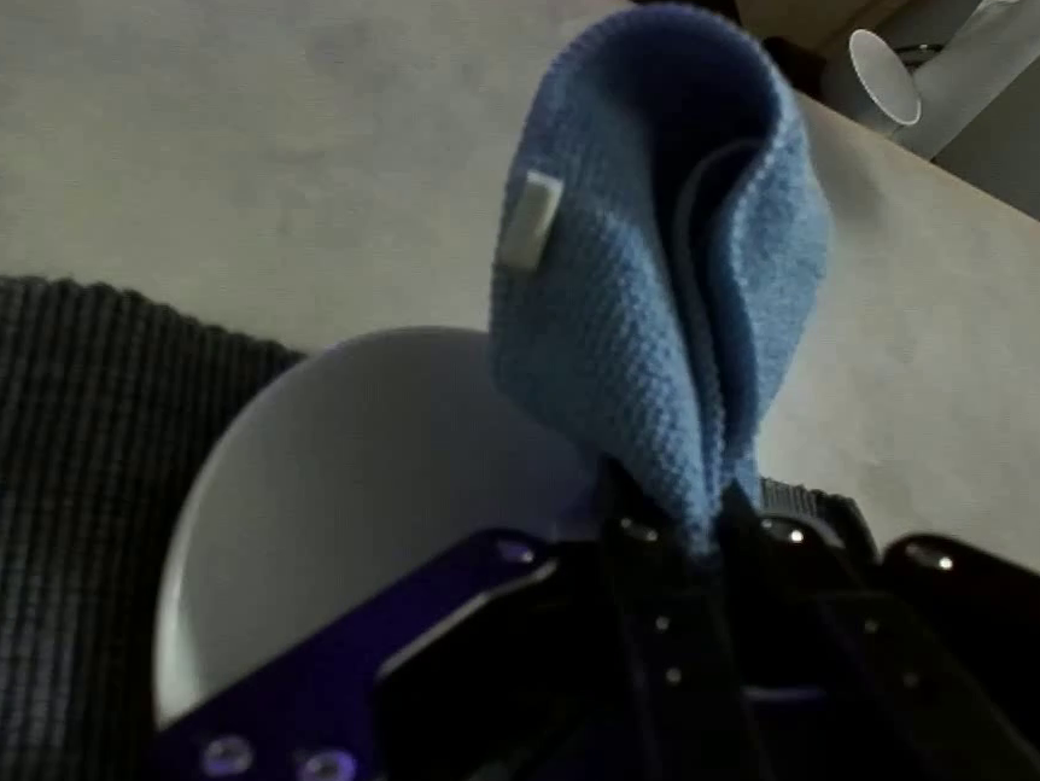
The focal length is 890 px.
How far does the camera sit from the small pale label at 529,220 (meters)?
Roughly 0.134 m from the viewpoint.
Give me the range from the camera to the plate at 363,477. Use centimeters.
Estimated at 16.9 cm.
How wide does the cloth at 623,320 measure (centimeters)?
I'd estimate 5.3 cm.
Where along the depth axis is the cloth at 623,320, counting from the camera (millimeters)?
The camera is 131 mm from the cloth at 623,320.
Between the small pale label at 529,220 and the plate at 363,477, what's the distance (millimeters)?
Around 63 mm, point to point.
